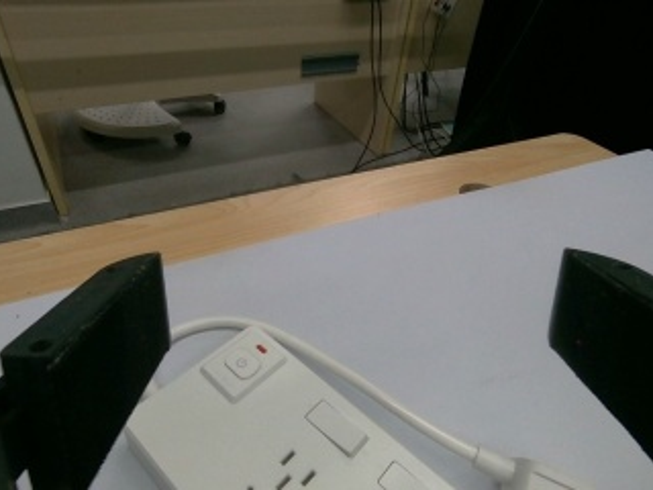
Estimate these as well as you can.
Kindly provide the distance between the surface at (168,68) and the surface at (564,403). -> 49.9 inches
Say whether the surface at (272,295) sits closer to the lens than the surface at (168,68) does. Write 1 for yes and 0 for no. -> 1
What is the distance between the camera and the surface at (564,403)? -> 10.5 inches
Please verify whether the lens is less than 40 inches from the surface at (227,115). Write 1 for yes and 0 for no. -> 0
Given the surface at (11,60) and the surface at (131,127), return the one farther from the camera. -> the surface at (131,127)
